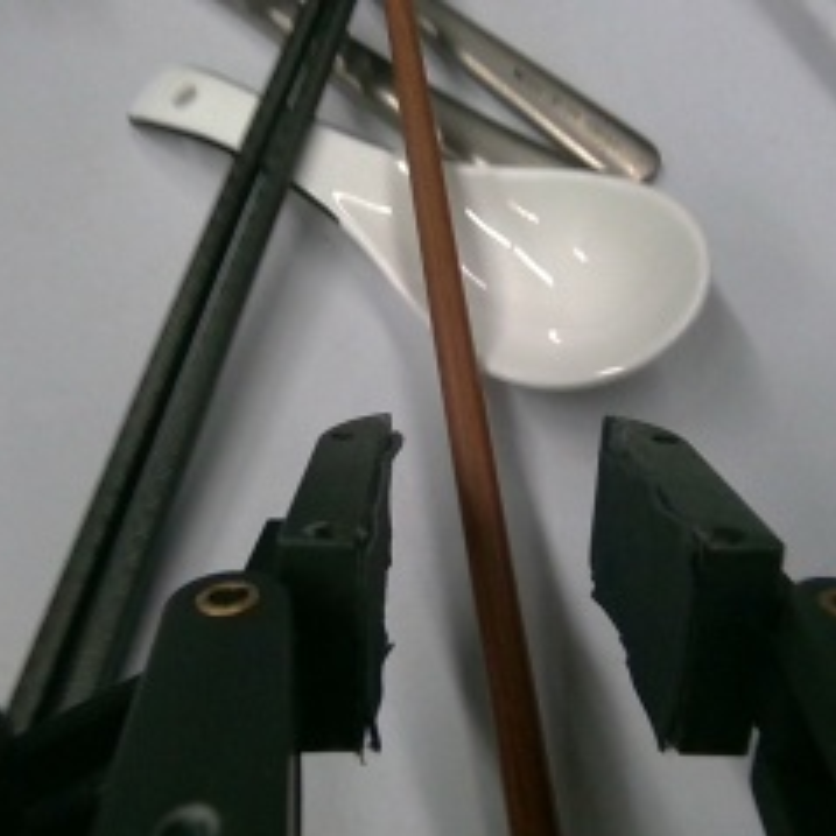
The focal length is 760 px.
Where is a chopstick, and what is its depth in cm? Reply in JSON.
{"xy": [78, 655], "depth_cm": 12.2}
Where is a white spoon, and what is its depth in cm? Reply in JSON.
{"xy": [582, 246], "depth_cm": 12.8}
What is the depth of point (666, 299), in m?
0.117
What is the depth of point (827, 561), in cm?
12.1
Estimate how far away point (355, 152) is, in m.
0.146
